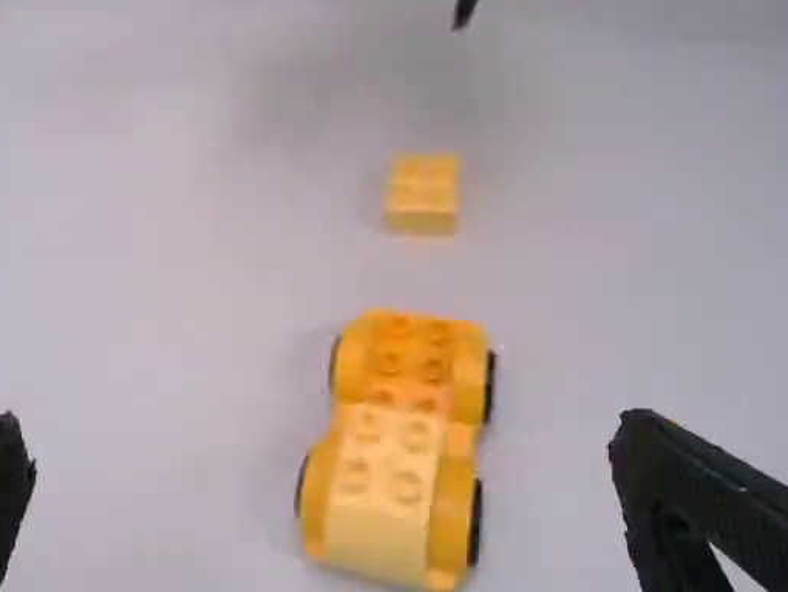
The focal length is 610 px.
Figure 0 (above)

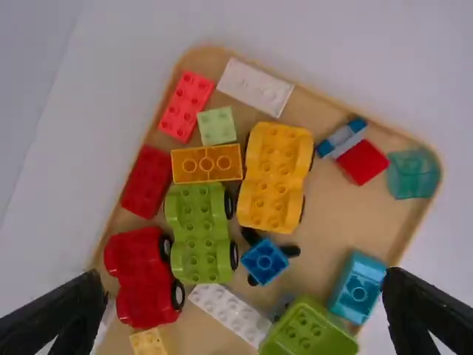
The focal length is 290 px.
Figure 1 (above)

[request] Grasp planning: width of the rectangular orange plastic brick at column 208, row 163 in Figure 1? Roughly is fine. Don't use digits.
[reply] three centimetres
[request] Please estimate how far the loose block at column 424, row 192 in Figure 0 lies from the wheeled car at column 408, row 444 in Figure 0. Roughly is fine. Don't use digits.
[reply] twelve centimetres
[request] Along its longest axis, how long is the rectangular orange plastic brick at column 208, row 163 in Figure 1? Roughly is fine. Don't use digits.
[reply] six centimetres
